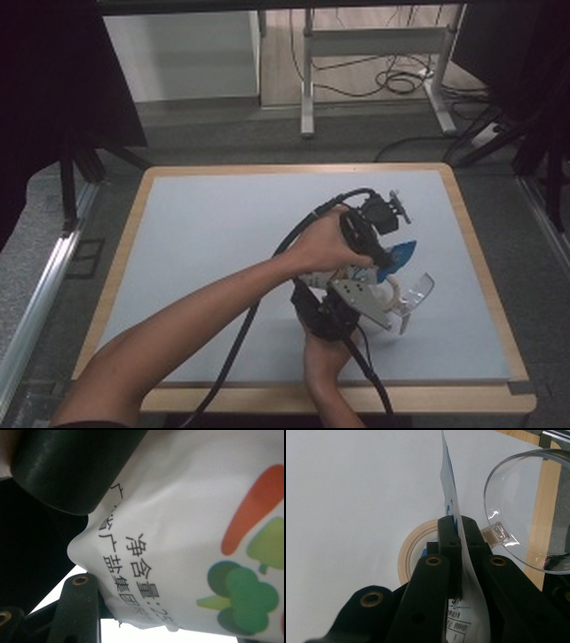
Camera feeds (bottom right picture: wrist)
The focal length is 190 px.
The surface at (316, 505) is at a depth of 255 millimetres.
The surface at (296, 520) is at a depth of 250 millimetres.
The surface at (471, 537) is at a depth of 98 millimetres.
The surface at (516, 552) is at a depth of 143 millimetres.
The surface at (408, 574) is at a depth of 157 millimetres.
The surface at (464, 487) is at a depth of 275 millimetres.
